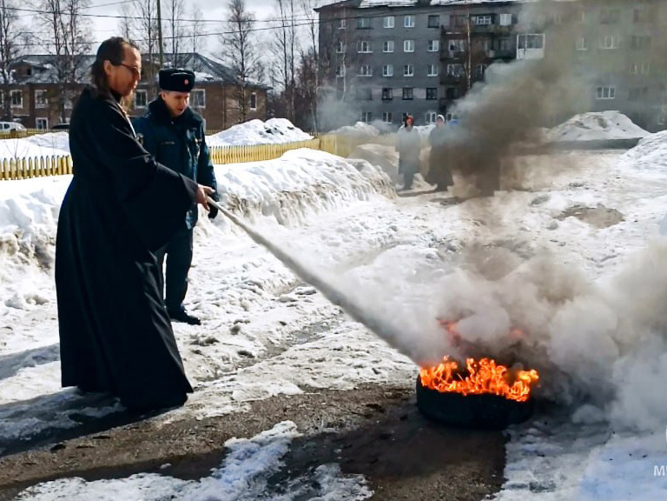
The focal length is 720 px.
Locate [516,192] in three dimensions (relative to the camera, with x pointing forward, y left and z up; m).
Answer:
(7.84, -1.97, 0.62)

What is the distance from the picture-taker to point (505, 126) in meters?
6.44

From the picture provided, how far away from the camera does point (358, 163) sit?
18992 mm

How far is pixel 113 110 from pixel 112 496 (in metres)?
2.30

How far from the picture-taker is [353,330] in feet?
22.5

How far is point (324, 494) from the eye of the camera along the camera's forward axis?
3.51 metres

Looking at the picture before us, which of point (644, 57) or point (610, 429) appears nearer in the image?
point (610, 429)

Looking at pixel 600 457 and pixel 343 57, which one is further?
pixel 343 57

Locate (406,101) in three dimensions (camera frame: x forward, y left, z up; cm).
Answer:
(1889, -191, 388)

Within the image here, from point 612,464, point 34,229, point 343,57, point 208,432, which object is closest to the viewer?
point 612,464

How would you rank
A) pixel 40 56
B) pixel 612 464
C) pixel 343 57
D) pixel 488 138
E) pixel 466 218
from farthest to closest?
pixel 40 56
pixel 343 57
pixel 466 218
pixel 488 138
pixel 612 464

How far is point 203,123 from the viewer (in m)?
6.83

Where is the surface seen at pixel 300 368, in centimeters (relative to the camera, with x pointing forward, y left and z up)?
(572, 26, -93)

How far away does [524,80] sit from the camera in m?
6.15

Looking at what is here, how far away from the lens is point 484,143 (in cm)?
701

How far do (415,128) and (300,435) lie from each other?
46.8 ft

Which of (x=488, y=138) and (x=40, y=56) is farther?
(x=40, y=56)

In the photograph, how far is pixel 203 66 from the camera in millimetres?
56841

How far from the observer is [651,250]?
19.1 ft

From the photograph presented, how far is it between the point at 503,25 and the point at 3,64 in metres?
49.7

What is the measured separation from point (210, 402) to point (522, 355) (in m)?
2.09

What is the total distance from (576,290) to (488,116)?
6.06 feet

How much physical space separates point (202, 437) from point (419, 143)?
1387 cm
